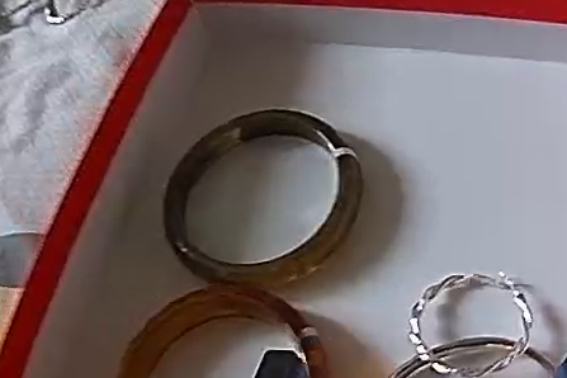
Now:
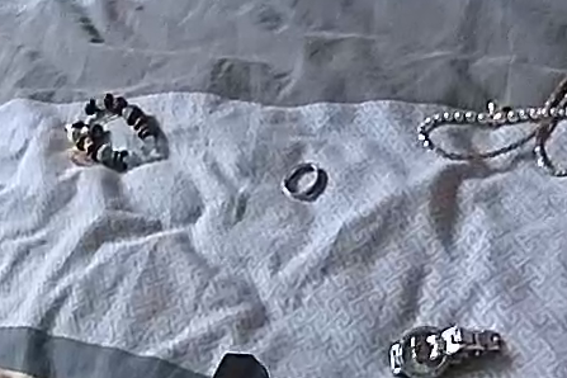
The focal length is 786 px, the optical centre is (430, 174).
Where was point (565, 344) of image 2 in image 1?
[11, 164]
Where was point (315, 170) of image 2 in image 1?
out of view
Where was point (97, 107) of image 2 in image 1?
out of view
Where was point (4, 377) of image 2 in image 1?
out of view
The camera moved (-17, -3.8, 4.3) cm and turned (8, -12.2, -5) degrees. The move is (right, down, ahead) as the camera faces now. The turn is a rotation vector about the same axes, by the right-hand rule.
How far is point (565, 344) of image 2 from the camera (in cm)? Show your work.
Match in image 1: (11, 164)
Lens distortion: too large to triangulate
Depth ≈ 30.2 cm
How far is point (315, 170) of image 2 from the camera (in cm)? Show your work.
Match in image 1: out of view, so can't triangulate
Depth ≈ 40.7 cm
